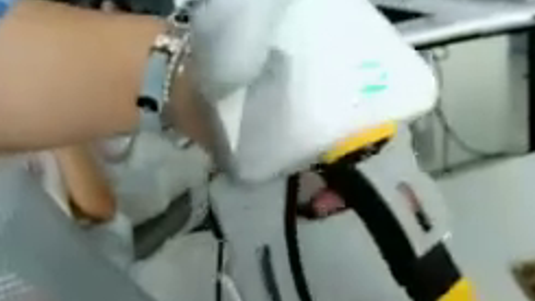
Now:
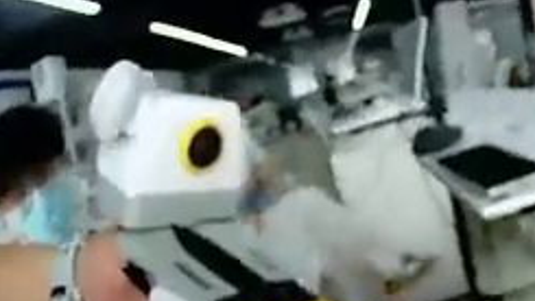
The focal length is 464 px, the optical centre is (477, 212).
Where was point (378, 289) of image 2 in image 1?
hidden
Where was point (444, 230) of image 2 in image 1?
hidden
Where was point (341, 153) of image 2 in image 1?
hidden
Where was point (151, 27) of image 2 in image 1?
out of view
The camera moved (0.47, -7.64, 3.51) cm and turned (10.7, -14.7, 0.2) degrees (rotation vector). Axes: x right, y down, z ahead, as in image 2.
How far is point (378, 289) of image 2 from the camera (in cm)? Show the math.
Match in image 1: hidden, so can't triangulate
Estimated depth ≈ 166.4 cm
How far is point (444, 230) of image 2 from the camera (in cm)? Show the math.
Match in image 1: hidden, so can't triangulate
Estimated depth ≈ 174.3 cm
